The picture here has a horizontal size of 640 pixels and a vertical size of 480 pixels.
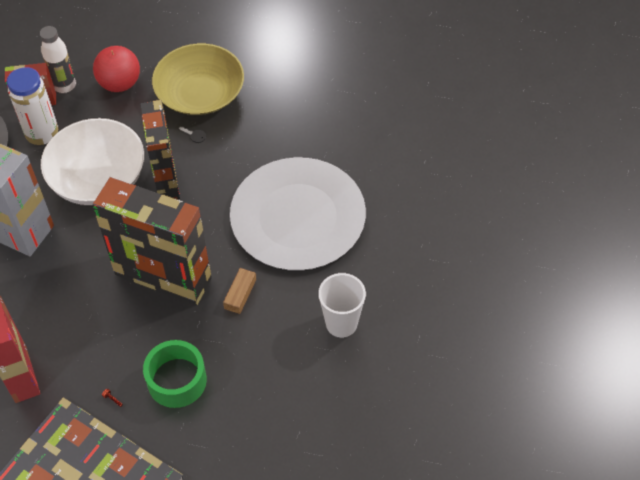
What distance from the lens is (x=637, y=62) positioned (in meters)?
2.091

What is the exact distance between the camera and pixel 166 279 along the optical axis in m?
1.783

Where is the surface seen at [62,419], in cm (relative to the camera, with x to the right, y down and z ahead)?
(-39.3, 27.4, 169.2)

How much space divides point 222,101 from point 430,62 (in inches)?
15.78

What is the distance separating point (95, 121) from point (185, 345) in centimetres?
47.8

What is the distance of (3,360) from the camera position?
1613 millimetres

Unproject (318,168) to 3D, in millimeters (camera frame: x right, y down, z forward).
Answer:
(-3, -126, 1948)

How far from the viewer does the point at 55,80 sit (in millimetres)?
2037

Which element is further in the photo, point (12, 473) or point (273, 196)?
point (273, 196)

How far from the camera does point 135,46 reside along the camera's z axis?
83.70 inches

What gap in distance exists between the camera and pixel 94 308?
5.956 feet

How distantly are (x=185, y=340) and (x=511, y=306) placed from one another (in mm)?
532

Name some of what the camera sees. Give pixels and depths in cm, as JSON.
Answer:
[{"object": "plate", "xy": [297, 213], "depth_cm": 190.8}]

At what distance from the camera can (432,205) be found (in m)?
1.919

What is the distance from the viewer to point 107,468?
1648 mm

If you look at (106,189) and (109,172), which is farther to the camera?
(109,172)

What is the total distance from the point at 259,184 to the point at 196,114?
0.599ft

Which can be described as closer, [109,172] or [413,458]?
[413,458]
